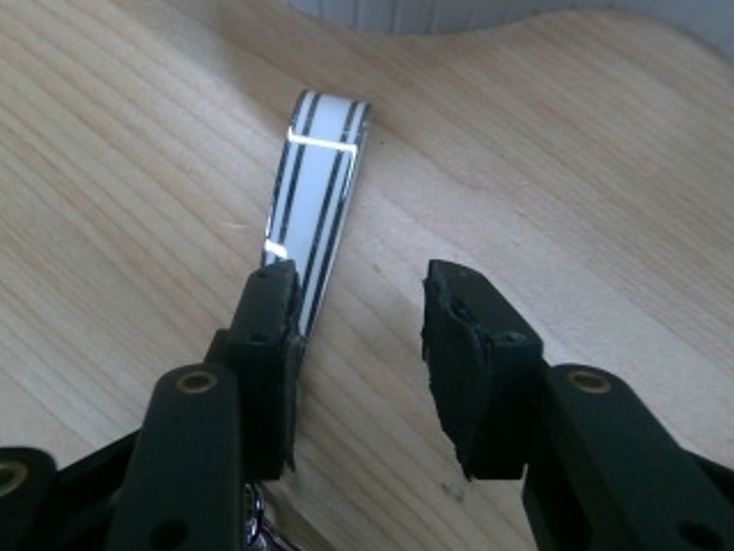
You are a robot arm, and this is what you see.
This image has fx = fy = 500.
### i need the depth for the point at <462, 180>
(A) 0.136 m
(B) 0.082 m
A

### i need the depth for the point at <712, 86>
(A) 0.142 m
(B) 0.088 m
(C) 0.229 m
A

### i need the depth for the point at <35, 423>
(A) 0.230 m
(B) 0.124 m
B

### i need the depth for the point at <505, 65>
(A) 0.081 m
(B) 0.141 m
B

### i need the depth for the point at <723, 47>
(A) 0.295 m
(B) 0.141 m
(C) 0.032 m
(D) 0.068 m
B

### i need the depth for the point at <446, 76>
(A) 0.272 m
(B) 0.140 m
B

